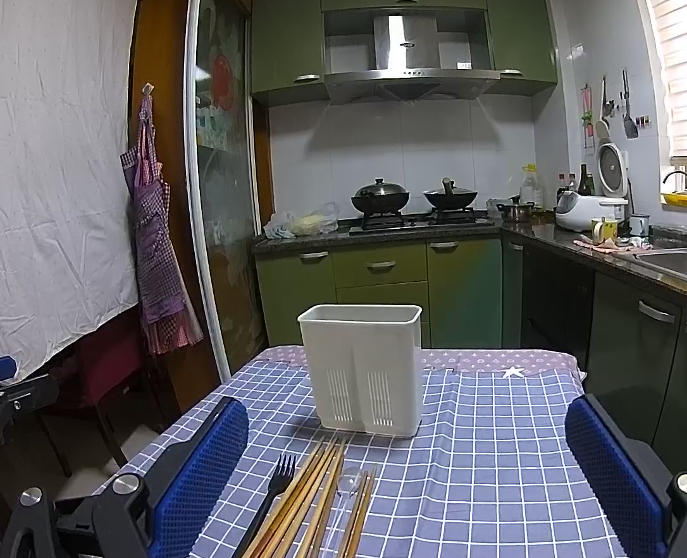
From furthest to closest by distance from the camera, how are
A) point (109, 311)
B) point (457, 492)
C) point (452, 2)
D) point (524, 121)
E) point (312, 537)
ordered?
point (524, 121)
point (452, 2)
point (109, 311)
point (457, 492)
point (312, 537)

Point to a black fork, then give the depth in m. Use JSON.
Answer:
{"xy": [264, 499], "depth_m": 0.375}

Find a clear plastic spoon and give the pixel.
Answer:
(341, 499)

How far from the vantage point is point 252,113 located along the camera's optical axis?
6.721 feet

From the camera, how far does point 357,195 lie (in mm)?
2114

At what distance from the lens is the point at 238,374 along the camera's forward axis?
2.315 feet

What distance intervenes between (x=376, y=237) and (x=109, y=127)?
52.85 inches

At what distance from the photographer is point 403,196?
2.081 metres

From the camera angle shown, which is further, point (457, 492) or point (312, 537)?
point (457, 492)

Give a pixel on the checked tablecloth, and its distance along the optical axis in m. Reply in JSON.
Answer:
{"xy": [486, 509], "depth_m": 0.317}

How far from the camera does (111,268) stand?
126.5 centimetres

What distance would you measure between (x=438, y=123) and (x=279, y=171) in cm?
105.5

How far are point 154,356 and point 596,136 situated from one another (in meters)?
2.415

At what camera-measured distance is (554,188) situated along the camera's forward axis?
2.061m

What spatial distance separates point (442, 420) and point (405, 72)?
1879 millimetres

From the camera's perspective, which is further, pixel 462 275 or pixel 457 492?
pixel 462 275

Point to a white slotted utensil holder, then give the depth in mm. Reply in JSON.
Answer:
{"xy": [365, 369], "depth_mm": 453}

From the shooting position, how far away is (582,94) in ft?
5.586

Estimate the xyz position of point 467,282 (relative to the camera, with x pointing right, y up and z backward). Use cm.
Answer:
(64.2, -1.4, -195.3)

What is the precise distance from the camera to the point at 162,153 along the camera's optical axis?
137.7 centimetres

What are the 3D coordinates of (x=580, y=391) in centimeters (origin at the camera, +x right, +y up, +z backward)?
(35.5, -17.2, -49.5)
